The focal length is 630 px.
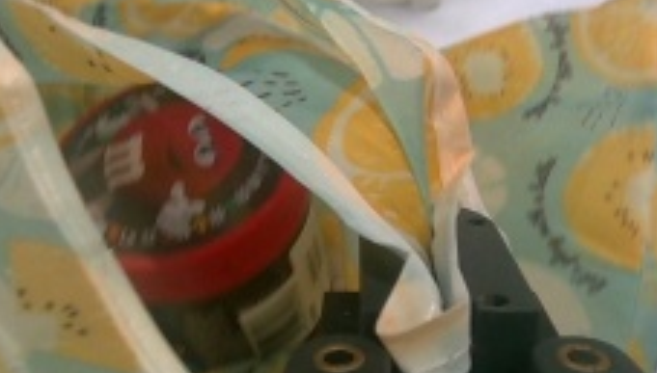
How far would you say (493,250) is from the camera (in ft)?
0.305

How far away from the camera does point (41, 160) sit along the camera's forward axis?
0.134 metres

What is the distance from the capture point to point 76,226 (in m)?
0.121

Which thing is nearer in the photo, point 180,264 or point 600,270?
point 180,264

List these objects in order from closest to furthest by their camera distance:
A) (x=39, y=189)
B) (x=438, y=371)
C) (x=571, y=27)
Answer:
(x=438, y=371) → (x=39, y=189) → (x=571, y=27)

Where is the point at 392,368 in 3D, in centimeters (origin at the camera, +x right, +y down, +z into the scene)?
(0.8, 2.3, 7.8)

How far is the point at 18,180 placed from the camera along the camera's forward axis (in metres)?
0.131

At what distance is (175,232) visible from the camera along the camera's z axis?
140 millimetres

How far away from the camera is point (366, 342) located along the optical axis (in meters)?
0.076

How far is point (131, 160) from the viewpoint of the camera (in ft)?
0.521

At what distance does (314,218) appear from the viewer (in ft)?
0.506

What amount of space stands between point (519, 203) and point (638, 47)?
64 mm

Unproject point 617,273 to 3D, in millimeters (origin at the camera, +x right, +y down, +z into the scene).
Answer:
(85, 26, 178)

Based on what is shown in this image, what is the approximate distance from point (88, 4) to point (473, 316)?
0.751 feet

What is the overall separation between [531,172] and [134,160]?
0.409ft

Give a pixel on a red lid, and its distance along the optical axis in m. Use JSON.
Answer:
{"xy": [175, 200], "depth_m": 0.146}

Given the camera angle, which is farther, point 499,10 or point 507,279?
point 499,10

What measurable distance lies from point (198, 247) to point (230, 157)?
24 millimetres
